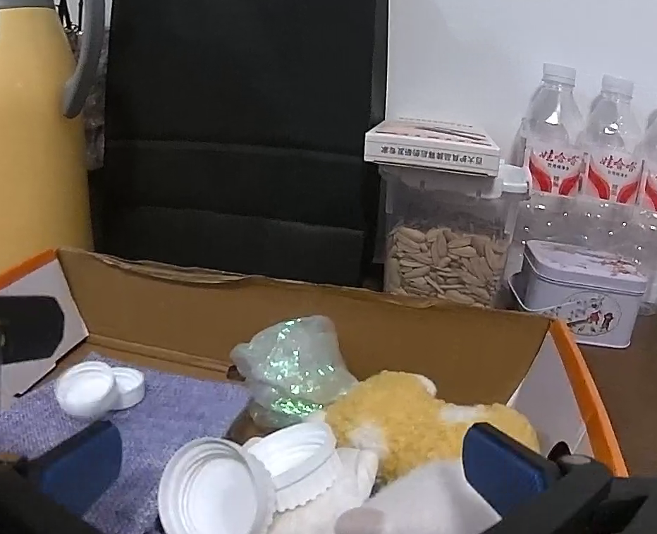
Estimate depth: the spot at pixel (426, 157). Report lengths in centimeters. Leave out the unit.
36
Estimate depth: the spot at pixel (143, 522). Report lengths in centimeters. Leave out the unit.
15
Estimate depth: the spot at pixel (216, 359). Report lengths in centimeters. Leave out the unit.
33
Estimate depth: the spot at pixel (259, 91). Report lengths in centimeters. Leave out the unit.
42
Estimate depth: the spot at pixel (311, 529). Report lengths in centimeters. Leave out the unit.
16
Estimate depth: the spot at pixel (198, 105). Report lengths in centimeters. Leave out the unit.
43
